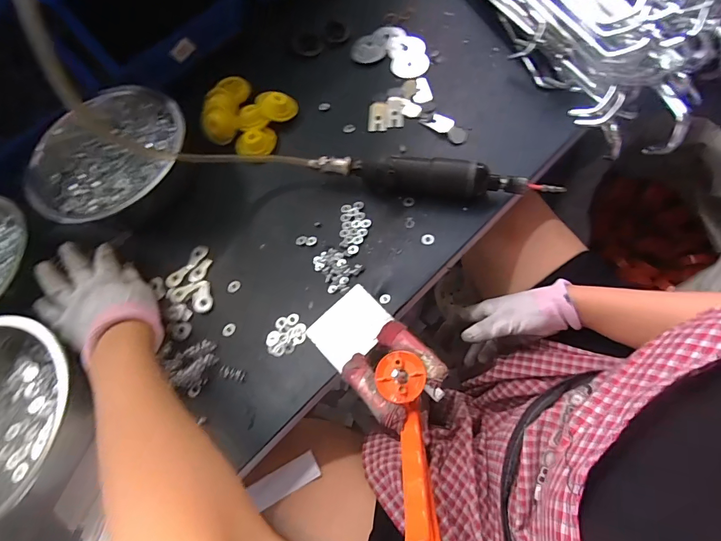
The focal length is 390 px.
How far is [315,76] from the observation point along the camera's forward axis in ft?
1.825

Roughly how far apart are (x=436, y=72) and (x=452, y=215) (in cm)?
21.9

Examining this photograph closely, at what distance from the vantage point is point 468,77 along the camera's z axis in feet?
1.652

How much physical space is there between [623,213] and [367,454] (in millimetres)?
781

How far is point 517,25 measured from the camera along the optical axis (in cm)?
49.7

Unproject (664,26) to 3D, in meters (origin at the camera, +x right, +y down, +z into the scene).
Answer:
(0.332, -0.266, 0.404)

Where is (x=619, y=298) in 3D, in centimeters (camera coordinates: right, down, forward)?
(28.1, 3.1, 40.8)

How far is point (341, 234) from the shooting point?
0.447m

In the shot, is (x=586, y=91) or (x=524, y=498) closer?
(x=524, y=498)

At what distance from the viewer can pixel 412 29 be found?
0.565 m

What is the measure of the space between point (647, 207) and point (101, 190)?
0.999 m

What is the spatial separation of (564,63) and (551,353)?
34.0cm

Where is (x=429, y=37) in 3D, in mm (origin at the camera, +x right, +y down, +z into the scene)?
(99, -329, 542)

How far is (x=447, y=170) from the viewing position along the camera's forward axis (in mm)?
418

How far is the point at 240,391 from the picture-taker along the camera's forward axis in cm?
40.4

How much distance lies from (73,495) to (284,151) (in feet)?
1.423

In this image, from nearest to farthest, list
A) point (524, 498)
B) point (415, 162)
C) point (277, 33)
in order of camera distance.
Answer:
point (524, 498), point (415, 162), point (277, 33)

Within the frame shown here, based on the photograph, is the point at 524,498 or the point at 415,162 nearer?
the point at 524,498

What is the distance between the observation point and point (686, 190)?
0.756m

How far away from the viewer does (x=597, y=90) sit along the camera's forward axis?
420 millimetres

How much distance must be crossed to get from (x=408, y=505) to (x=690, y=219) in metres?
0.845

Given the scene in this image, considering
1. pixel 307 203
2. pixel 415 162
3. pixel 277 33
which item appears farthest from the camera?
pixel 277 33

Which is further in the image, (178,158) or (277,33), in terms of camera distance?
(277,33)
